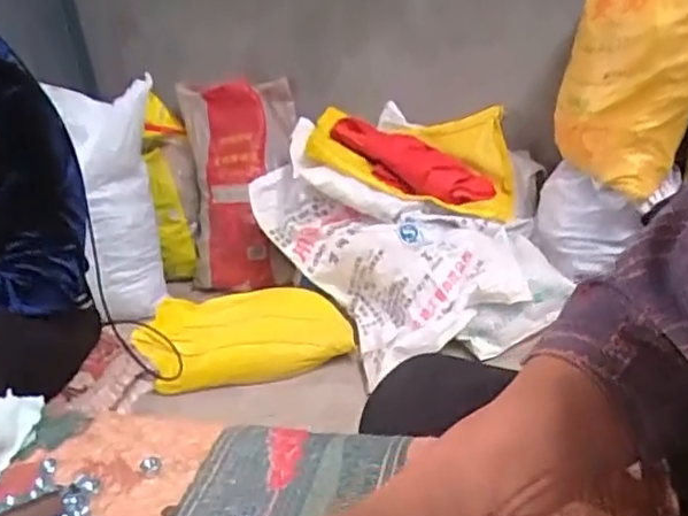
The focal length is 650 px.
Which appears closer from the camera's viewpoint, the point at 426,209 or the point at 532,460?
the point at 532,460

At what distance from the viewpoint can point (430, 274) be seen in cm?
157.3

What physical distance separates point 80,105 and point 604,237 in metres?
1.379

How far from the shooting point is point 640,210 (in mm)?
1529

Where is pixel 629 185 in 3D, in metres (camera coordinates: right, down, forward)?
(0.659, -0.167, 1.510)

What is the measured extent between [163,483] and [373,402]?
0.635ft

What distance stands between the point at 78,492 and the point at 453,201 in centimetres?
148.8

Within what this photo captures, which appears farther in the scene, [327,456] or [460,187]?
[460,187]

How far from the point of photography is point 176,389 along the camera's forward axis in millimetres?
1493

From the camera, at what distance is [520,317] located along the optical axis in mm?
1546

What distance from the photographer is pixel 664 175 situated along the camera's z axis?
5.135ft

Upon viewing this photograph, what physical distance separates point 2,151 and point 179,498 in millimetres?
648

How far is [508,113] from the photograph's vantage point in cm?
221.5

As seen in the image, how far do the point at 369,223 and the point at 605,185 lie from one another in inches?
22.96

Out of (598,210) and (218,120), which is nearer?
(598,210)

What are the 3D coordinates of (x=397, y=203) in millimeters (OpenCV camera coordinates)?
(140, -141, 1695)

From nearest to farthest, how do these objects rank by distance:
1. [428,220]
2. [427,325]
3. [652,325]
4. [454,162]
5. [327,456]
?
[652,325]
[327,456]
[427,325]
[428,220]
[454,162]

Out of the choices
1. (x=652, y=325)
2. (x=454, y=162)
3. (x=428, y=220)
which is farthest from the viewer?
(x=454, y=162)

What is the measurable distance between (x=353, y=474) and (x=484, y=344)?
1.160 meters

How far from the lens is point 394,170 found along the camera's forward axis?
1.751m

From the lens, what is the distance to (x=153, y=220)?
1955mm

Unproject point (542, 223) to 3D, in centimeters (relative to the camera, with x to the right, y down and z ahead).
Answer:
(53.5, -9.3, 175.8)

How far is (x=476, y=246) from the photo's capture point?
1.658 m
